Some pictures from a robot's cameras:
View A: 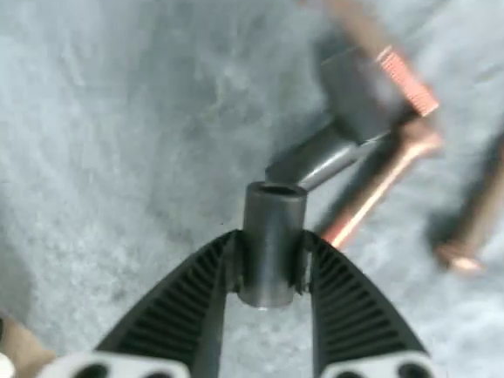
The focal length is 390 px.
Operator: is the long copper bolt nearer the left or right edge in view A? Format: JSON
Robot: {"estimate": "right"}
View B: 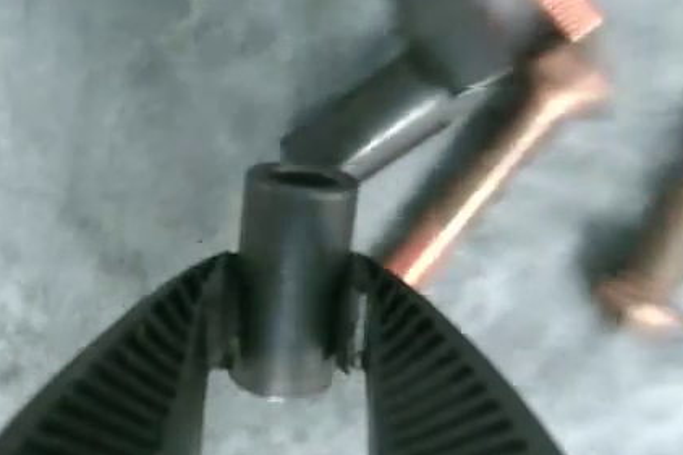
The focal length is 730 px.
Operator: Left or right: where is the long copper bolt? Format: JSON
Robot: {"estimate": "right"}
